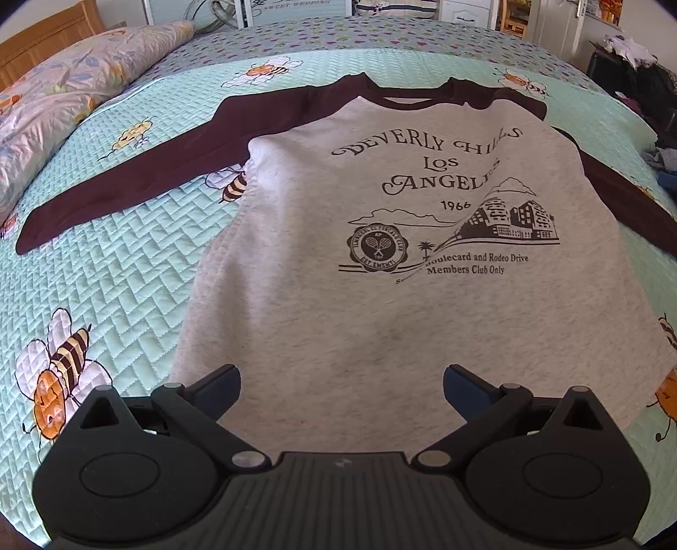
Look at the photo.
Q1. Am I right that the spot at pixel x=251, y=474 is closer to the camera than the grey sweatshirt near x=402, y=262, or not?
A1. Yes.

Q2. From this vantage point, how far off is the spot at pixel x=257, y=42? Answer in millimetres.
A2. About 763 mm.

Q3. Is the bee-print bed near x=106, y=262 nearer to the point the photo was taken from than the spot at pixel x=537, y=298?
A3. No.

Q4. Looking at this photo, would you say the spot at pixel x=270, y=272 is nearer to the camera than the spot at pixel x=212, y=69?
A4. Yes.

Q5. how far the spot at pixel x=513, y=243 from the grey sweatshirt near x=402, y=262
Answer in millimetres.
A5. About 94 mm.

